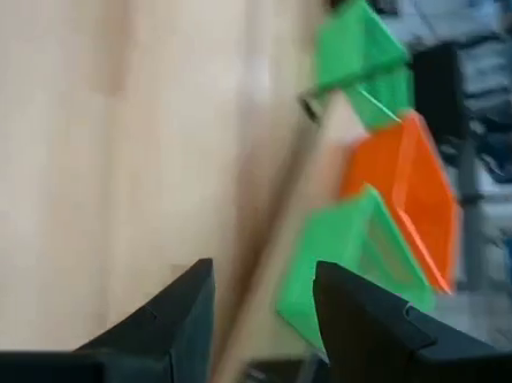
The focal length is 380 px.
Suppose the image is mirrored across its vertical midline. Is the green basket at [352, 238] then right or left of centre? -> left
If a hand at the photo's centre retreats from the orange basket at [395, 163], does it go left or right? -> left
